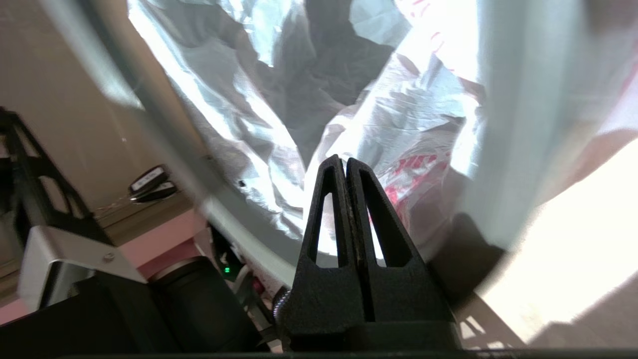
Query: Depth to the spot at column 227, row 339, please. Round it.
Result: 41cm
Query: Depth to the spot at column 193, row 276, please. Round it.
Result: 44cm
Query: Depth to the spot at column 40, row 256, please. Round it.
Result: 36cm
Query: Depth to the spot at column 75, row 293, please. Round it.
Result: 35cm
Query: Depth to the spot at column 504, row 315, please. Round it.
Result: 46cm
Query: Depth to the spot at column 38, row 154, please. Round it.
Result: 42cm
